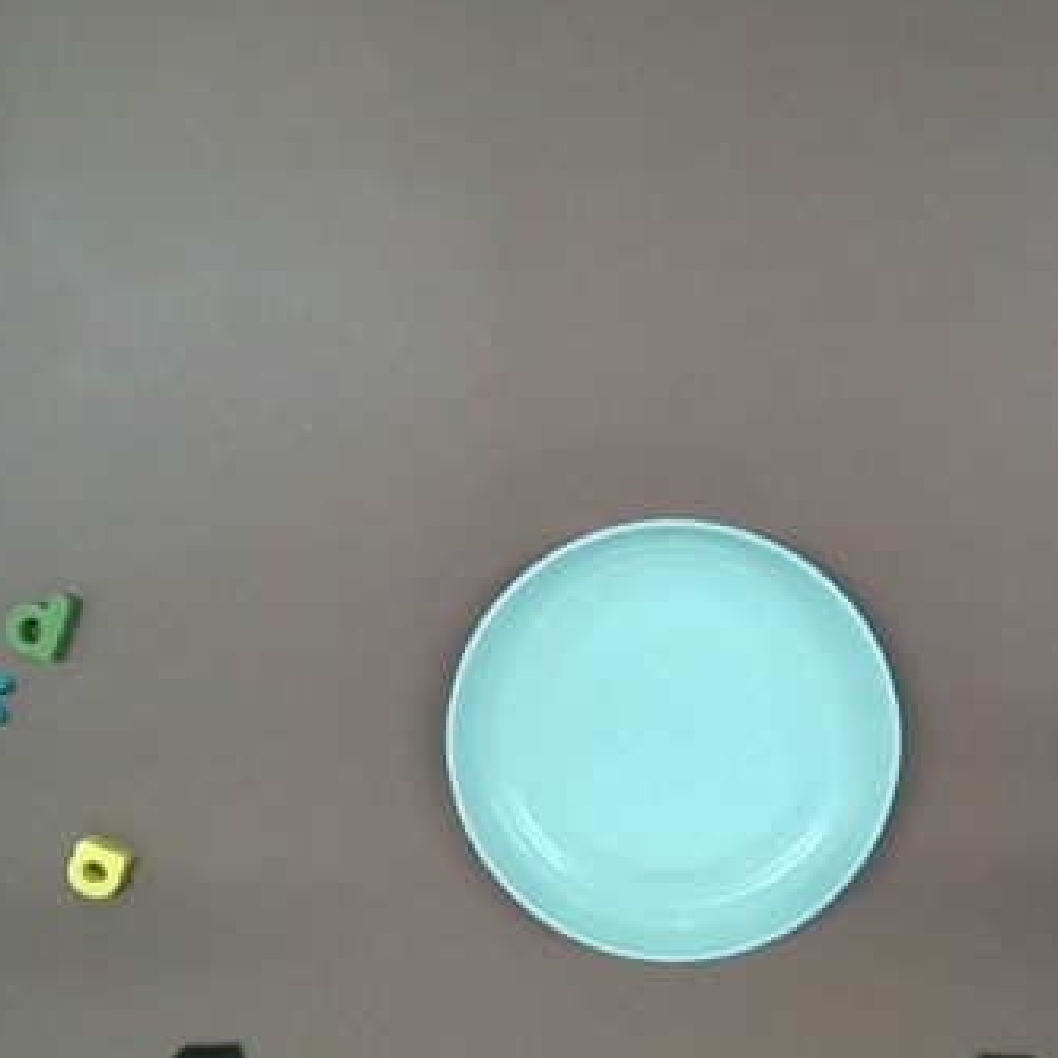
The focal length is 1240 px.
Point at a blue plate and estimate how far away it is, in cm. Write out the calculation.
Pixel: (677, 709)
Edges: (447, 740), (900, 740)
Span in pixels = 900 - 447 = 453 px
Real span ~ 19.9 cm
Depth = focal length * real span / span in pixels = 1240 * 19.9 / 453 = 54.5 cm
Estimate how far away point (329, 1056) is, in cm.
59.0
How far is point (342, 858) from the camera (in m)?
0.575
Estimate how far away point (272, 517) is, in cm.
55.1
